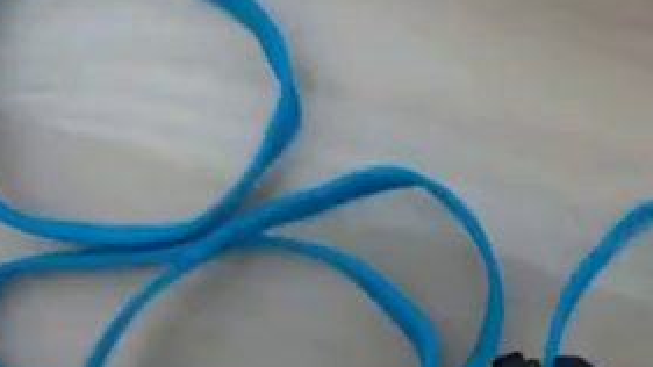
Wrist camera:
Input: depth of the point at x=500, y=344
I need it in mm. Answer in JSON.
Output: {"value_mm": 119}
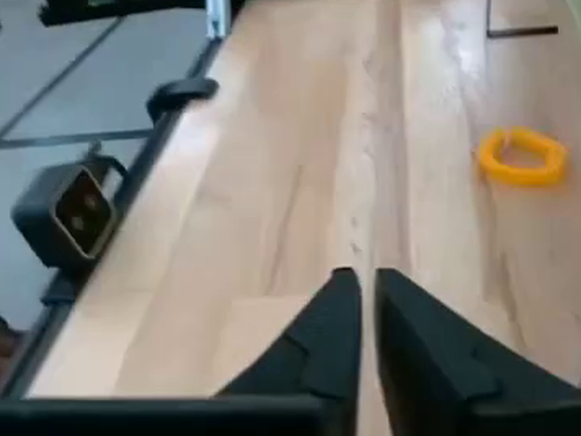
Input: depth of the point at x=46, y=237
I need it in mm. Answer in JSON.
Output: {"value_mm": 289}
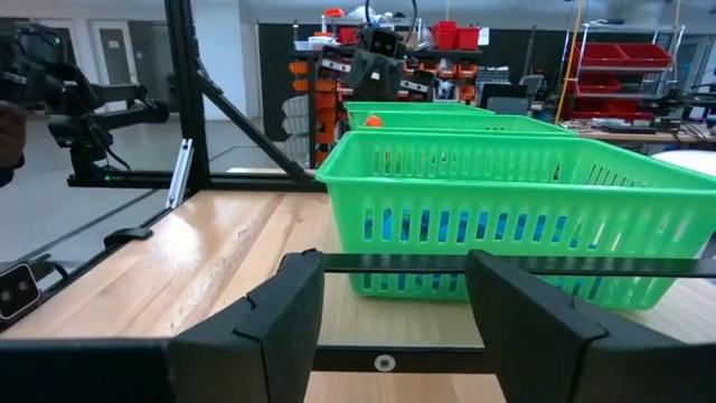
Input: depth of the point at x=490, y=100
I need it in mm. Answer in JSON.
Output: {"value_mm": 2214}
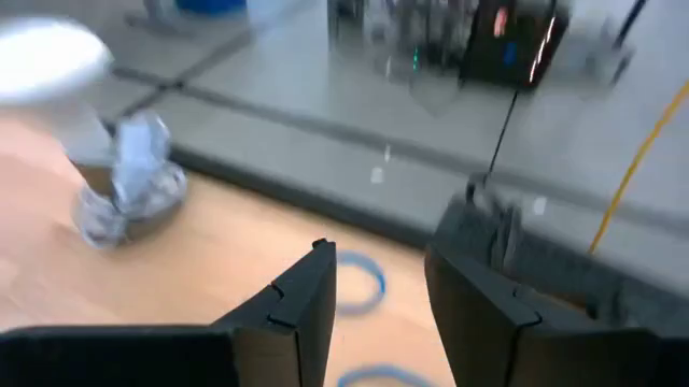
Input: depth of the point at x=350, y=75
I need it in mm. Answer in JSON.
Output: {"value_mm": 2115}
